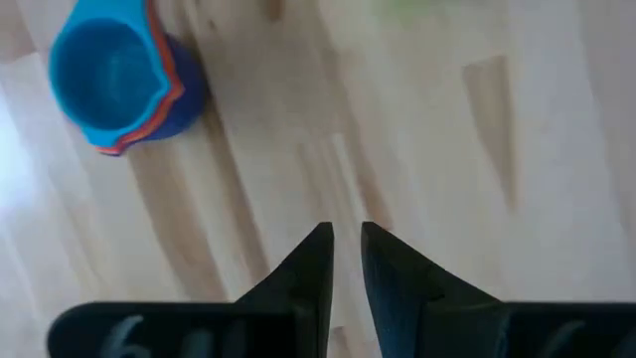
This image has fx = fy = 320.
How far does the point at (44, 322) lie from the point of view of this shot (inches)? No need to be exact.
12 inches

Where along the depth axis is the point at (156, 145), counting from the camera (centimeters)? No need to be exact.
27 centimeters

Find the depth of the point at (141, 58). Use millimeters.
237 millimeters

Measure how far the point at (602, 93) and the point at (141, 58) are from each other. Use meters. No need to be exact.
0.34 meters

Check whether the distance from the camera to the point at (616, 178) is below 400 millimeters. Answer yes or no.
Yes

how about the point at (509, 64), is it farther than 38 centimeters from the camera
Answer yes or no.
No

